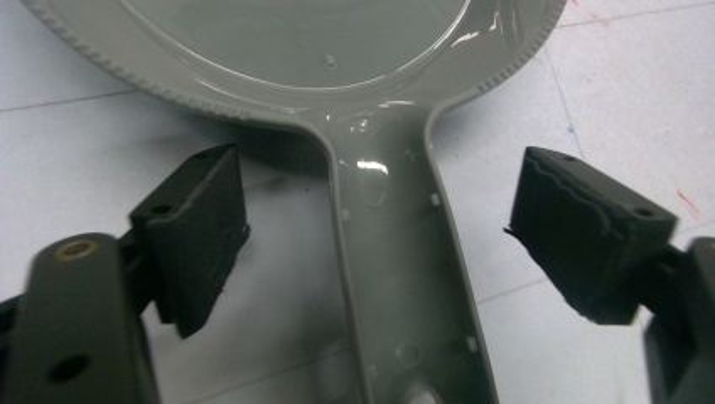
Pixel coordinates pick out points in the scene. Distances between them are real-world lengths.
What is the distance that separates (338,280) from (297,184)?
3.3 centimetres

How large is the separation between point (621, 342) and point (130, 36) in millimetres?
184

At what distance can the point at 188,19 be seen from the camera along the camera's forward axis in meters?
0.110

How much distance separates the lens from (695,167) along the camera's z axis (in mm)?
147

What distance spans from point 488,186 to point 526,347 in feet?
0.185

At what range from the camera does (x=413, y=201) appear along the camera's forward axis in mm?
100

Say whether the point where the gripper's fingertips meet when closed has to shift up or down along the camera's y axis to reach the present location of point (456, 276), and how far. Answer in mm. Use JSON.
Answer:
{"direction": "down", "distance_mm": 23}

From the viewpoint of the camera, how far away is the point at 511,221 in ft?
0.328

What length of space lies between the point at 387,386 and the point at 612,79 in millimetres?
148

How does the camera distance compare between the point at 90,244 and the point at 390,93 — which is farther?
the point at 390,93

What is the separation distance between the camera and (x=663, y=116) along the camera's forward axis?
0.489ft

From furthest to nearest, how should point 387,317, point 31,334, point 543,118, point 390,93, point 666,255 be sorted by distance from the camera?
1. point 543,118
2. point 390,93
3. point 387,317
4. point 666,255
5. point 31,334

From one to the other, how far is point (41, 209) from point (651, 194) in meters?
0.206

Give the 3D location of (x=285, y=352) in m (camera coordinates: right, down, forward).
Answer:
(-0.021, 0.044, 0.107)

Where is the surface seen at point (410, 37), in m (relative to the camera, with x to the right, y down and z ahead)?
(0.019, -0.058, 0.128)

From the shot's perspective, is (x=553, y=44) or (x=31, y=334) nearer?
(x=31, y=334)

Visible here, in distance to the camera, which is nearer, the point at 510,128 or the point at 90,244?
the point at 90,244

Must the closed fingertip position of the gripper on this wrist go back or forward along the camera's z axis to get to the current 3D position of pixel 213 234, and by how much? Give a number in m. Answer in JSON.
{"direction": "back", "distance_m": 0.029}

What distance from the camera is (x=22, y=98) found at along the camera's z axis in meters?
0.103

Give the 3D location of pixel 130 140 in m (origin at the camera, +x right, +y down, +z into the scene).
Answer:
(-0.067, -0.018, 0.107)

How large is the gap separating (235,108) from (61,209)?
0.196ft

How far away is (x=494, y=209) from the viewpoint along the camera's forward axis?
128 millimetres

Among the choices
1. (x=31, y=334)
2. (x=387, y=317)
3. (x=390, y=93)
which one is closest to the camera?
(x=31, y=334)

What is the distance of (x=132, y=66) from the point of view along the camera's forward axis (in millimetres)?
84

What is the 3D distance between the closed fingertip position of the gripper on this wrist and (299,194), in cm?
2.4

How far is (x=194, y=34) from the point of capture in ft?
0.364

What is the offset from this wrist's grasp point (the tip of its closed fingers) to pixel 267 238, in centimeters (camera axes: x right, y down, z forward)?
(-3.2, 1.6, 0.3)
